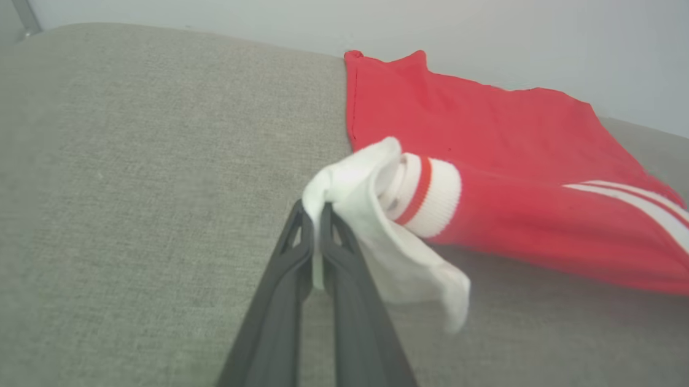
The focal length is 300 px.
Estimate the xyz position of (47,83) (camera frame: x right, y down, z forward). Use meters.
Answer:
(-0.255, -0.095, 0.234)

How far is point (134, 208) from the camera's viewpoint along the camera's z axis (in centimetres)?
17.3

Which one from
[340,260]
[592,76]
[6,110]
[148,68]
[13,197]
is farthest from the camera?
[592,76]

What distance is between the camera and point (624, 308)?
0.661 ft

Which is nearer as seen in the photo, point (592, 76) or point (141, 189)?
point (141, 189)

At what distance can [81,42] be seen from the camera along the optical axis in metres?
0.289

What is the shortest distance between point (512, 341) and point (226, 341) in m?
0.154

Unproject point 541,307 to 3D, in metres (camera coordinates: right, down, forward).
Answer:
(0.121, 0.070, 0.188)

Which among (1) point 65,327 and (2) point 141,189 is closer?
(1) point 65,327

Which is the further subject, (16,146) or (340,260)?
(16,146)

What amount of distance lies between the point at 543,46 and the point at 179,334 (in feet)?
2.176

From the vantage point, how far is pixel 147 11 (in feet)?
1.552

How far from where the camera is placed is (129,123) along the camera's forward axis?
0.216 metres

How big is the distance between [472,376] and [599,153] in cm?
29.6

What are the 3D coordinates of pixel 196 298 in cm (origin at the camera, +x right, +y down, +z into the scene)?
(-7.6, 5.4, 15.0)

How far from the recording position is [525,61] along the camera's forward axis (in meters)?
0.544

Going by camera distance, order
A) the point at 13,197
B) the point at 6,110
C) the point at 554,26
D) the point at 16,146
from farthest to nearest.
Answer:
the point at 554,26
the point at 6,110
the point at 16,146
the point at 13,197

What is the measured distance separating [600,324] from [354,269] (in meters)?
0.208

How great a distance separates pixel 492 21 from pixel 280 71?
397 mm

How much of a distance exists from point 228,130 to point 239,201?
7.1cm

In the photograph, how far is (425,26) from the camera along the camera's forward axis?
0.499m

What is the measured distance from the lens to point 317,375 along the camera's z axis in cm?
14.1

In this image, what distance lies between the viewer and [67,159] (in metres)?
0.185
